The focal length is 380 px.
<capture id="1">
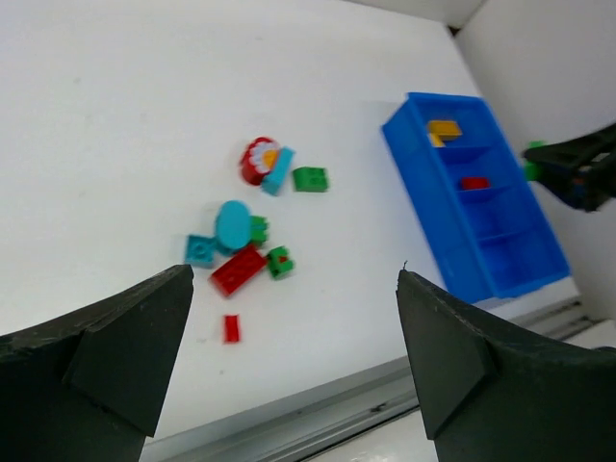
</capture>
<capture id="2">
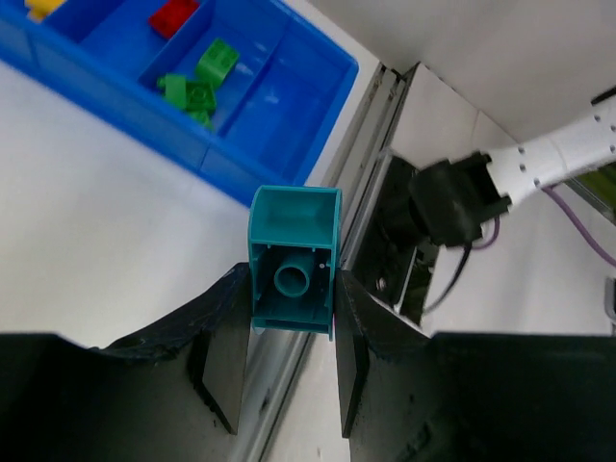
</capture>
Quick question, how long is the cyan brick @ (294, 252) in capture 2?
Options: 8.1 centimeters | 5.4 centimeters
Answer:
5.4 centimeters
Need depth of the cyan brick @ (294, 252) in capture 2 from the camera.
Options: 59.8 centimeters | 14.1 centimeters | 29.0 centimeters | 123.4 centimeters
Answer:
14.1 centimeters
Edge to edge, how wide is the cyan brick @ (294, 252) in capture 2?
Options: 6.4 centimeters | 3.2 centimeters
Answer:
3.2 centimeters
